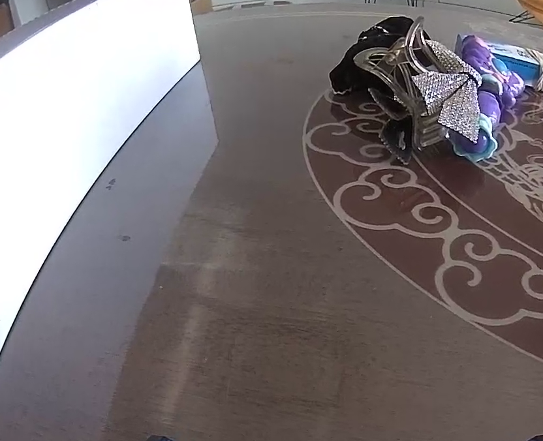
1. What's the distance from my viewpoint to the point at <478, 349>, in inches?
Estimated at 4.5 inches.
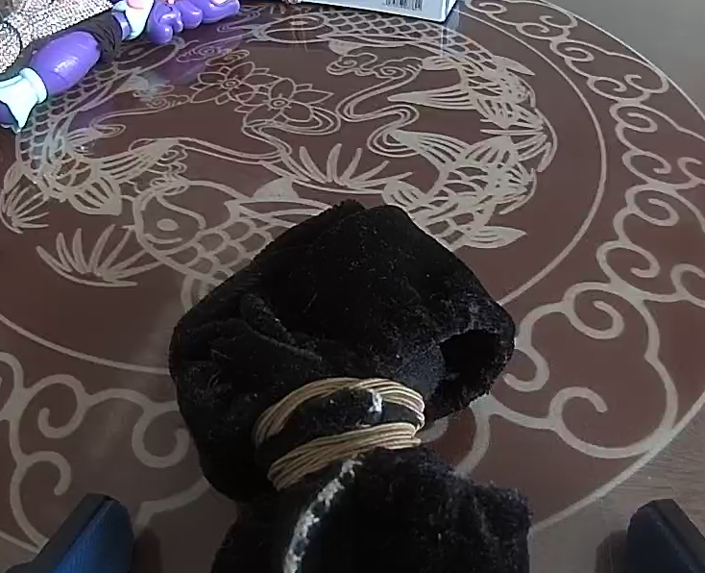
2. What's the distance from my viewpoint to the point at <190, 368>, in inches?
Estimated at 4.3 inches.
